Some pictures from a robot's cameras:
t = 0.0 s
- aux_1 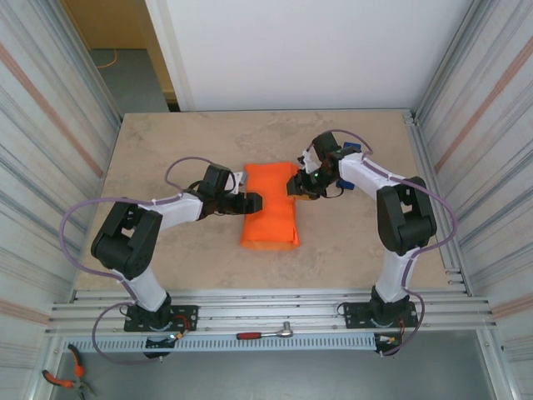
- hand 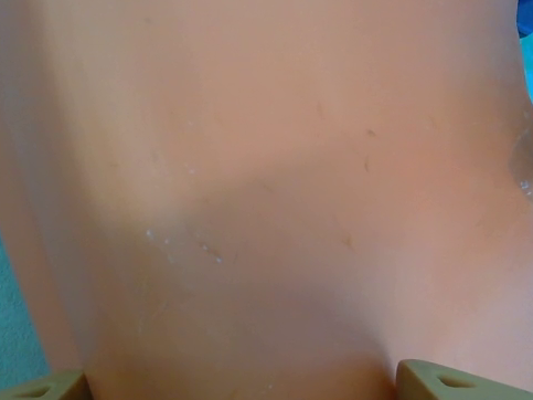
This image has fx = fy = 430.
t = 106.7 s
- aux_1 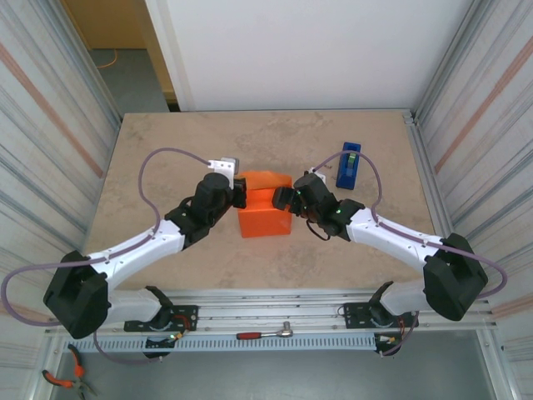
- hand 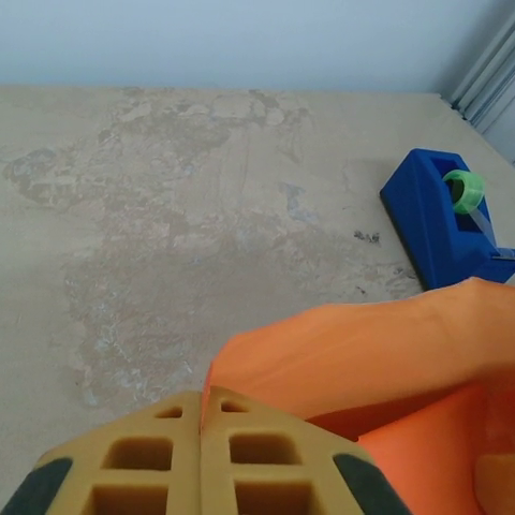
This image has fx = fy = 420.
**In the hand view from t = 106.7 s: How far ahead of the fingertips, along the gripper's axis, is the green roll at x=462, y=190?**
12 in ahead.

